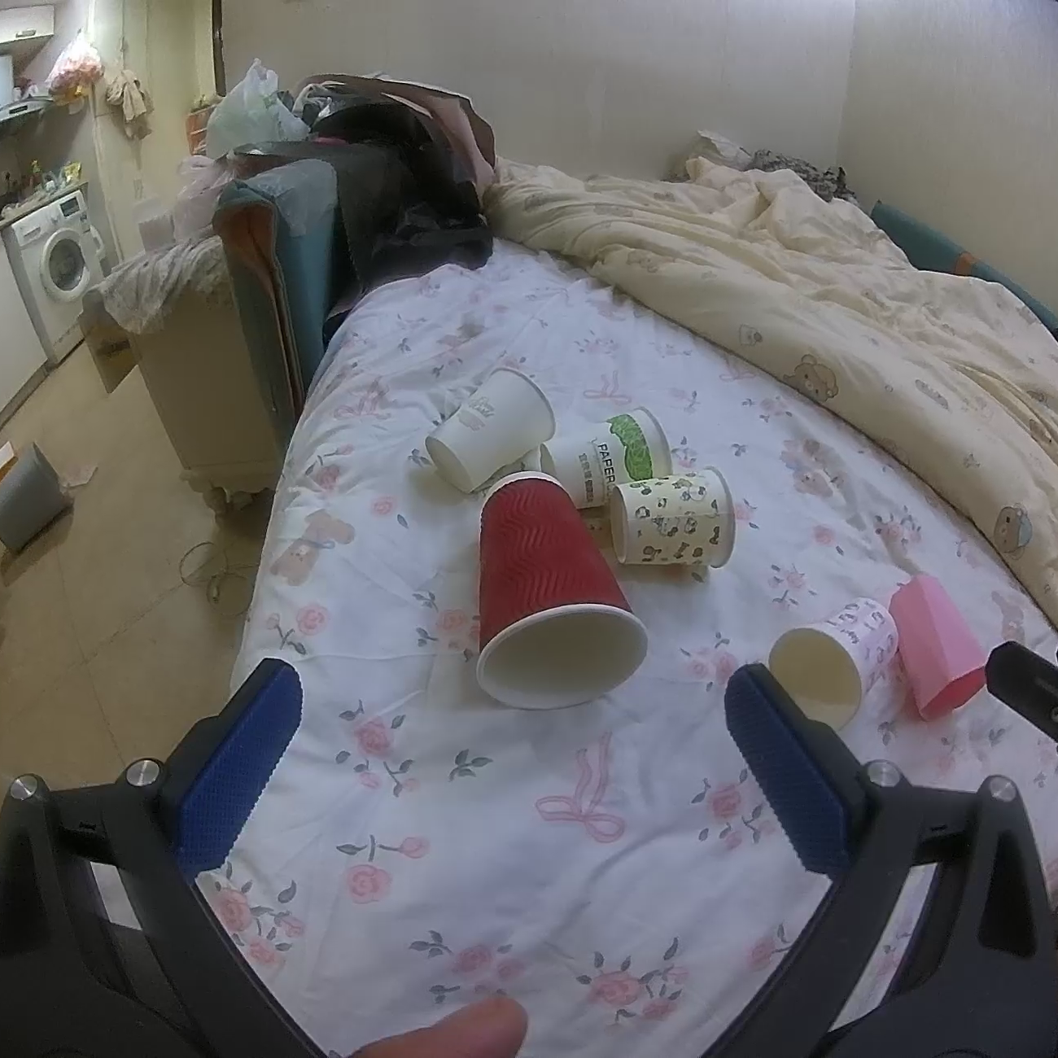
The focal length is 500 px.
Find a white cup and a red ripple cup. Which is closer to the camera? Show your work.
White cup: at (488, 427), depth ≈ 35.5 cm
Red ripple cup: at (549, 602), depth ≈ 22.4 cm
Compare the depths: 22.4 < 35.5
Answer: red ripple cup
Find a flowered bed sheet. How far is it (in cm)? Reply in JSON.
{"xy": [509, 854], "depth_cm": 20.6}
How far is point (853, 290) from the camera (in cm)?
66.5
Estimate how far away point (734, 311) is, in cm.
54.2
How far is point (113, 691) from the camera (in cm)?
69.8
